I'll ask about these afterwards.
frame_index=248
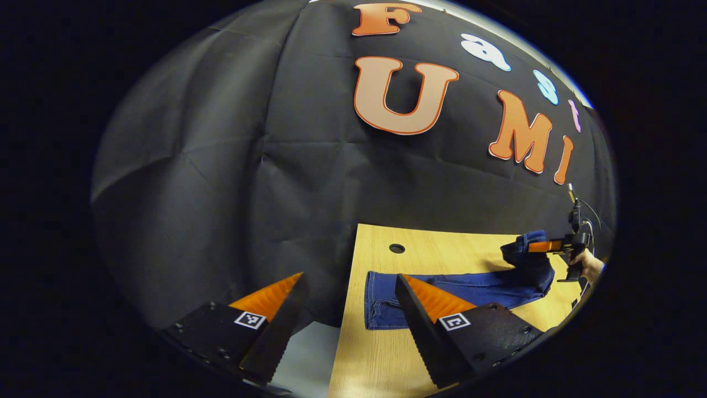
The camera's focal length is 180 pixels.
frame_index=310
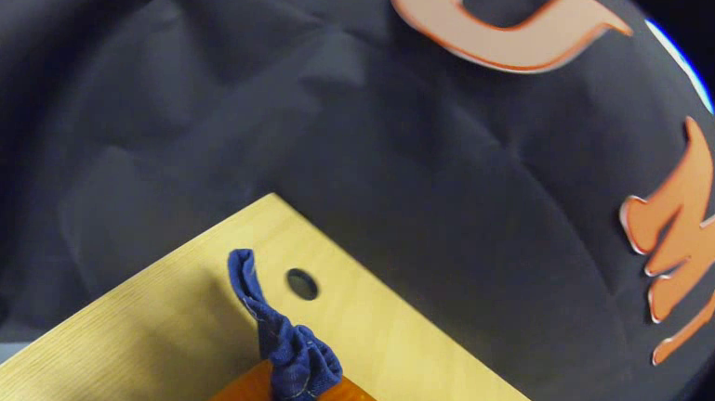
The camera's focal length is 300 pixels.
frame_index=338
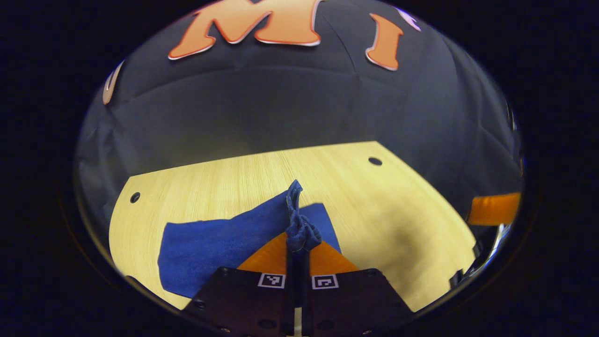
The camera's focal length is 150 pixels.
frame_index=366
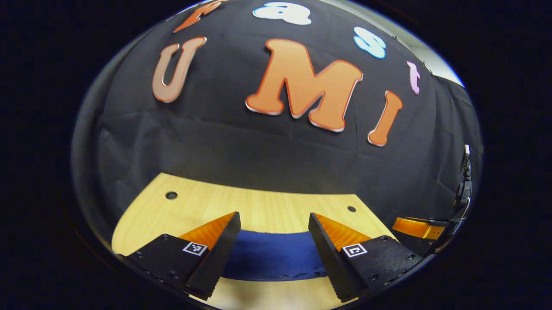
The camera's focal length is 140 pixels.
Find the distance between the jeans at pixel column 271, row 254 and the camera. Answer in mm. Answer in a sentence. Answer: From the lens, the jeans at pixel column 271, row 254 are about 323 mm away.
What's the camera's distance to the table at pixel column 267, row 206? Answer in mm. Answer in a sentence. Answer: Along the camera's viewing axis, the table at pixel column 267, row 206 is 577 mm out.
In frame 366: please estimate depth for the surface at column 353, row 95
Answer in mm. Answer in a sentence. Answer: Measured from the camera, the surface at column 353, row 95 is 406 mm away.
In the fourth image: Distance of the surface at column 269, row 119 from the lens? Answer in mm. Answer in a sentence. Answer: Seen from the camera, the surface at column 269, row 119 lies at a depth of 461 mm.
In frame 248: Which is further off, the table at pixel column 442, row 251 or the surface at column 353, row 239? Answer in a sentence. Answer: Checking the table at pixel column 442, row 251 against the surface at column 353, row 239, the farther from the camera turns out to be the surface at column 353, row 239.
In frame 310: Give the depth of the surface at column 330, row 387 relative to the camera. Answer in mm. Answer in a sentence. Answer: Seen from the camera, the surface at column 330, row 387 lies at a depth of 102 mm.
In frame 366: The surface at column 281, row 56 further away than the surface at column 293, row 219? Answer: Nope.
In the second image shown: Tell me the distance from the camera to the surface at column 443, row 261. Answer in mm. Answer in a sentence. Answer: The surface at column 443, row 261 has a depth from the camera of 468 mm.
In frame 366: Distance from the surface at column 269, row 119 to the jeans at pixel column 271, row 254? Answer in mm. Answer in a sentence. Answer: The straight-line distance between the jeans at pixel column 271, row 254 and the surface at column 269, row 119 is 507 mm.
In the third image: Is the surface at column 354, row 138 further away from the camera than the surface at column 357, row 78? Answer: Yep.
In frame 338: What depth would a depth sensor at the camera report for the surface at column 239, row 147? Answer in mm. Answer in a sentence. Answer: From where the picture was taken, the surface at column 239, row 147 is about 434 mm away.
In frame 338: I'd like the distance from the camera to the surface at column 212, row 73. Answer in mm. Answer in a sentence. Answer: The camera's distance to the surface at column 212, row 73 comes out to 235 mm.
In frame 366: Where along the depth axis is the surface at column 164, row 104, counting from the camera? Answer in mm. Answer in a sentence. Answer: The z-distance from the camera to the surface at column 164, row 104 is 392 mm.
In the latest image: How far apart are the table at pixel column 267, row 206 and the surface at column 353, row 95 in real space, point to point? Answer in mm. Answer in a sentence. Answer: The vector from the table at pixel column 267, row 206 to the surface at column 353, row 95 has a length of 628 mm.
